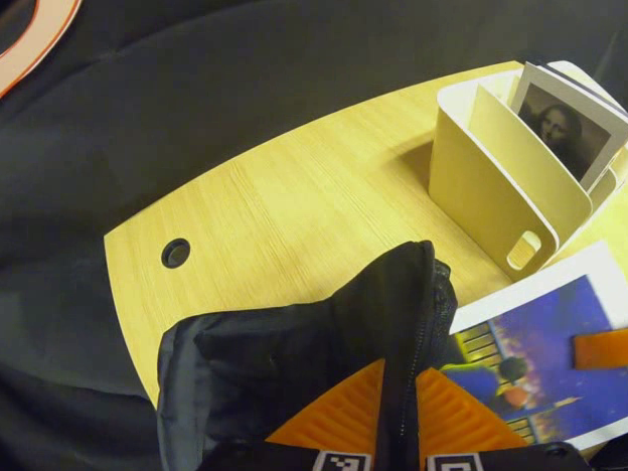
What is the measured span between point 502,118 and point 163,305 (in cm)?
59.2

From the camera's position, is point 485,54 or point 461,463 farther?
point 485,54

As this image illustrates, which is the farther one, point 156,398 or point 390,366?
point 156,398

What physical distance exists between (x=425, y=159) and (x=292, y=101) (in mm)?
268

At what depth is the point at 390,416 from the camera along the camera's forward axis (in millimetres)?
88

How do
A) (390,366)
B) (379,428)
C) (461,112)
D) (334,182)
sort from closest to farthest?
1. (379,428)
2. (390,366)
3. (461,112)
4. (334,182)

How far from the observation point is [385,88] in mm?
598

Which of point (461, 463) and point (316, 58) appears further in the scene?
point (316, 58)

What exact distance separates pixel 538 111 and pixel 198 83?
480mm

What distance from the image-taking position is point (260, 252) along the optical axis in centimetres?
49.3

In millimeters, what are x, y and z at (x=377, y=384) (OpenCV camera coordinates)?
(21, 65, 110)

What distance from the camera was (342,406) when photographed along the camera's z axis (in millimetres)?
97

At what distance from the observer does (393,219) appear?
0.479 meters

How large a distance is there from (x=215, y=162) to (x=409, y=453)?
0.609 meters

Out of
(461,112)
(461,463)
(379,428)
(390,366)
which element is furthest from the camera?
(461,112)

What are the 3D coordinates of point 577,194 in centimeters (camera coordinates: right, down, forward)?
(31.0, -5.9, 28.7)

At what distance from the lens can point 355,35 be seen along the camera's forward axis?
0.432 metres

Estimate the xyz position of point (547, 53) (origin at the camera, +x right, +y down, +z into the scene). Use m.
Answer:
(0.549, -0.545, 0.529)

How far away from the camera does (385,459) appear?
6.5 cm

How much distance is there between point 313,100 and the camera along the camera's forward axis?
55.1cm

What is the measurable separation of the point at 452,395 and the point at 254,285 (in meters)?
0.394

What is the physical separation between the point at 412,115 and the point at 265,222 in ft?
1.254

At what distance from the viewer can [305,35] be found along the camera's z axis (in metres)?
0.401
